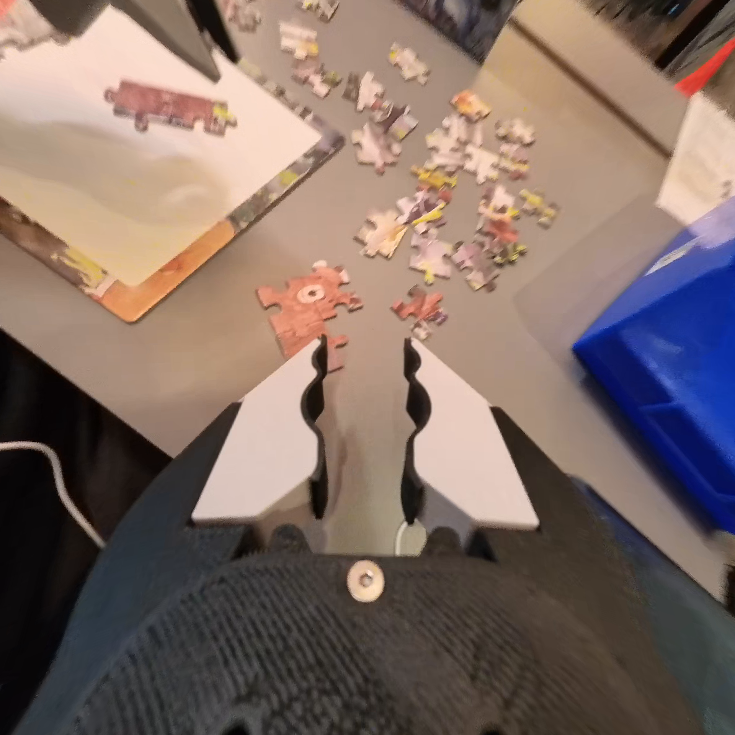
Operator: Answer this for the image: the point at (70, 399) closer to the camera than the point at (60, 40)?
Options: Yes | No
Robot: Yes
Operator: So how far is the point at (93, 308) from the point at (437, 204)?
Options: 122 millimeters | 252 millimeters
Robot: 252 millimeters
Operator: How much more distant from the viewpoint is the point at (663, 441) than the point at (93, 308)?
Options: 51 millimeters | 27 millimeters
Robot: 51 millimeters
